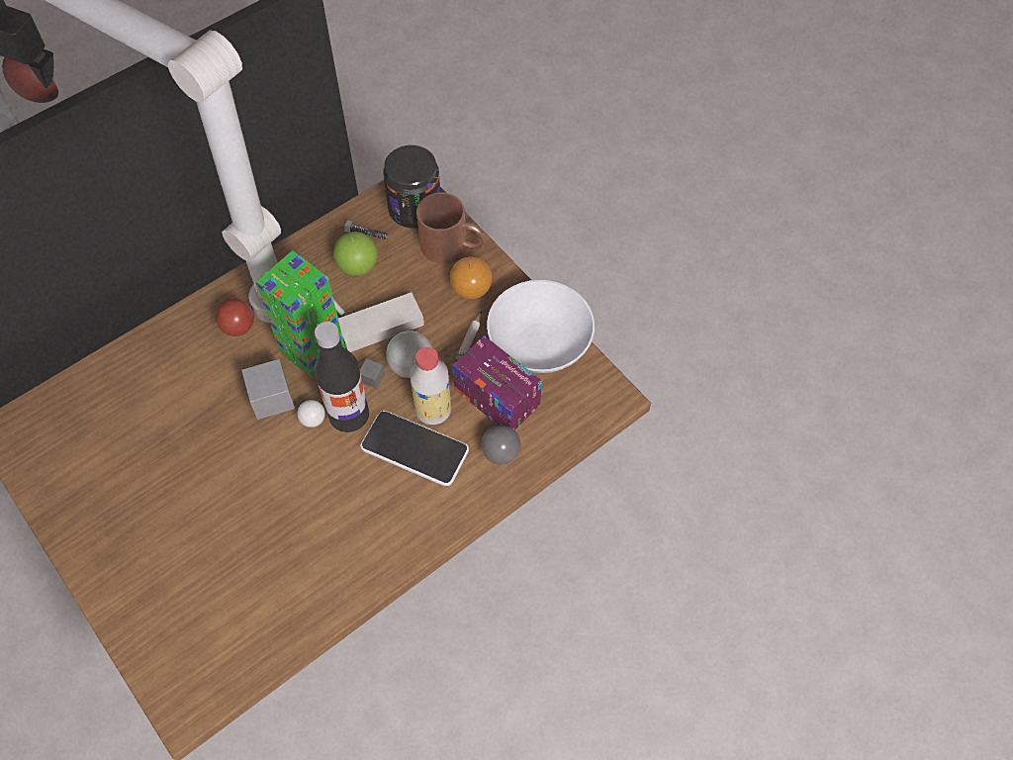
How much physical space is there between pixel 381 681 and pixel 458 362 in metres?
0.900

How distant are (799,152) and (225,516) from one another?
1.934 m

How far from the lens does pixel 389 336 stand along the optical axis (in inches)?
64.51

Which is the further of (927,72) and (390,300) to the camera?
(927,72)

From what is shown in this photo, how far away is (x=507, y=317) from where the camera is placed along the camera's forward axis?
64.47 inches

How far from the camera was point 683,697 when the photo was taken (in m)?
2.137

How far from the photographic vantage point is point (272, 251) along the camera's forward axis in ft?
5.070

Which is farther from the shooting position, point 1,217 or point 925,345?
point 925,345

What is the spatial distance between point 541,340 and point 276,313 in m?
0.402

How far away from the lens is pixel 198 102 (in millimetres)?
1246

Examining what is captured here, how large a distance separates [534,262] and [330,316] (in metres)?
1.177

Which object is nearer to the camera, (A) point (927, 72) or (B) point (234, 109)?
(B) point (234, 109)

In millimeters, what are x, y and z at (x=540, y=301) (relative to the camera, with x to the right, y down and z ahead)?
(53, -121, 1649)

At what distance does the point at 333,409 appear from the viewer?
4.929 feet

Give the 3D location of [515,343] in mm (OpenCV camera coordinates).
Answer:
(14, -55, 1631)

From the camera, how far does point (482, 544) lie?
229.1 centimetres

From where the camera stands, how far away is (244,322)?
1605mm
